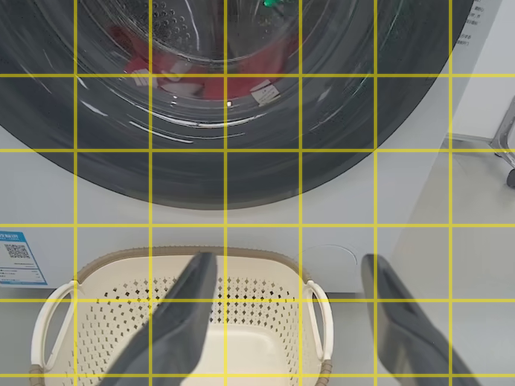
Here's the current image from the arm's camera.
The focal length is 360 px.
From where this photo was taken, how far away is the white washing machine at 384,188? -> 46.4 centimetres
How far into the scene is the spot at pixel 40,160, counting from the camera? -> 42.9 centimetres
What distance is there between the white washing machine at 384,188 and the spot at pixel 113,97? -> 32.9 centimetres
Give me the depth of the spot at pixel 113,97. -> 39.6 centimetres
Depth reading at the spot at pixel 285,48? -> 40.5 centimetres
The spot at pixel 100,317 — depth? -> 46.4 centimetres
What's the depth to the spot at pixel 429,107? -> 40.2 centimetres
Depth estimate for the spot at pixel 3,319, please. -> 53.0 centimetres
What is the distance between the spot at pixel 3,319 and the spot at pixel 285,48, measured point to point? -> 52.8 centimetres
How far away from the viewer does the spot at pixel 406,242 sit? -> 75.5 centimetres
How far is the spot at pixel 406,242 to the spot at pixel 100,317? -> 59.5 centimetres
